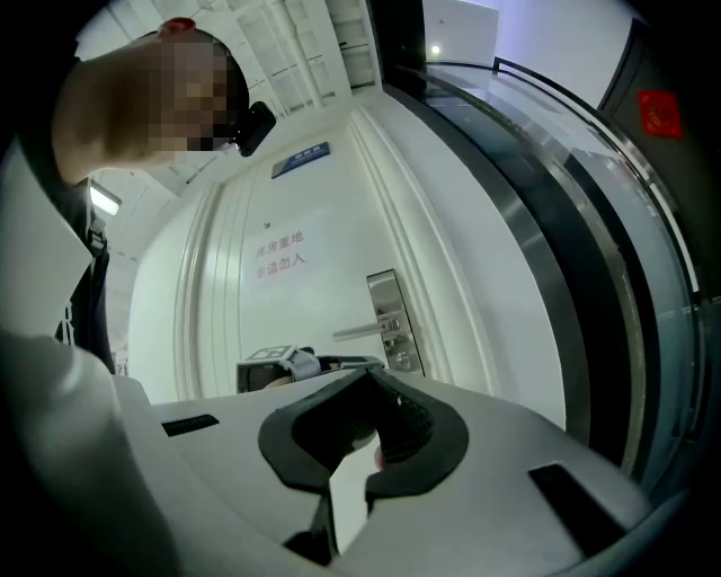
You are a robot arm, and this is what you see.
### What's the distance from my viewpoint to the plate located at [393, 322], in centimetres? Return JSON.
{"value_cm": 37.1}

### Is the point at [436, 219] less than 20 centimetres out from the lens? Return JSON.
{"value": false}

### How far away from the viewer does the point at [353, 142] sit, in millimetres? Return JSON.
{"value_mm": 606}

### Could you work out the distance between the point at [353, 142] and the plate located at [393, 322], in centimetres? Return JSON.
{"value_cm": 75.1}

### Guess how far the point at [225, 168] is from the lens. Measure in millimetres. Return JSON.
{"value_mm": 791}

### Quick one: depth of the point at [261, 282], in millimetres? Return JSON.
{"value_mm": 489}

